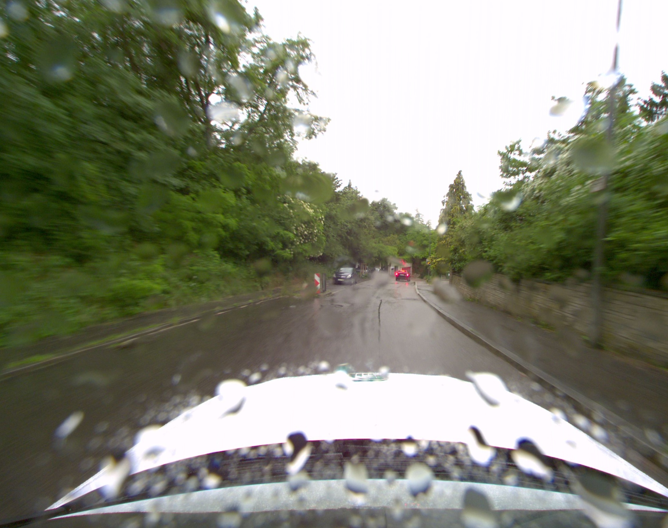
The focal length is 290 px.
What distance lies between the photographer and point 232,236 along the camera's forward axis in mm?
14273

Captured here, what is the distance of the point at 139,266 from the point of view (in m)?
9.07

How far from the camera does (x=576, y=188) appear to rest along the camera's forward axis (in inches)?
225

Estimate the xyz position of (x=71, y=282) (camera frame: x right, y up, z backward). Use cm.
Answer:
(-587, -42, -705)

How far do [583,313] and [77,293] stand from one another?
1062cm

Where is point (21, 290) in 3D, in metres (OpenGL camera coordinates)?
(-5.91, -0.51, -6.04)

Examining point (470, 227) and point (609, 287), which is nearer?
point (609, 287)

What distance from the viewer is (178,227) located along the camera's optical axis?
1406cm

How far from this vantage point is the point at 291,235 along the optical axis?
16.4 meters

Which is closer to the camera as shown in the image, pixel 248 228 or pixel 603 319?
pixel 603 319

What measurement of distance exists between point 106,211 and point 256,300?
564 cm

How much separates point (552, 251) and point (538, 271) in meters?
1.75

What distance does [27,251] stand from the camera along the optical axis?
23.6ft

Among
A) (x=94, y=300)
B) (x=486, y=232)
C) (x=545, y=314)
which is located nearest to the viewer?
(x=545, y=314)

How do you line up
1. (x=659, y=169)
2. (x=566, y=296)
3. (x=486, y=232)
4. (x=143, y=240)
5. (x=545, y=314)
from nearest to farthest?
(x=659, y=169)
(x=566, y=296)
(x=545, y=314)
(x=486, y=232)
(x=143, y=240)

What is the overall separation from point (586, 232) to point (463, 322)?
3284 millimetres

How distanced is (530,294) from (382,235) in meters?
67.5

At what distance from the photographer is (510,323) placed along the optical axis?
6.84 meters

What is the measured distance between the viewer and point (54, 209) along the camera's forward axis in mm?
7536

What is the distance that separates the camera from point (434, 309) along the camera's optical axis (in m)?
10.1

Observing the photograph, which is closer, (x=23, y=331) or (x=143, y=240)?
(x=23, y=331)

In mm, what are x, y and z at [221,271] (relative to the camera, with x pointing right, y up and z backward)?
(-4609, -304, -12463)

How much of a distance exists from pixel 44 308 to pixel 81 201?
296 cm
